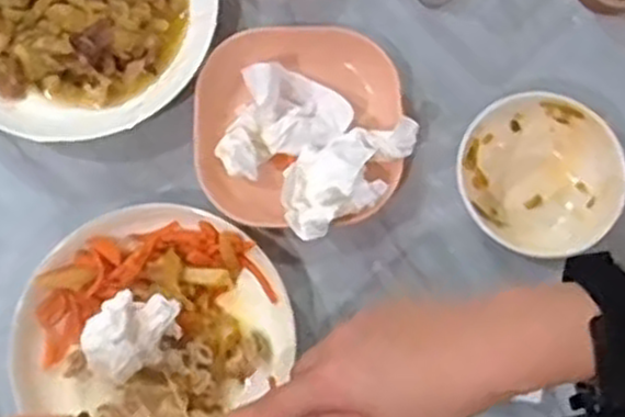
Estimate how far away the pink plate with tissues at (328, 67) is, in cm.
57.8
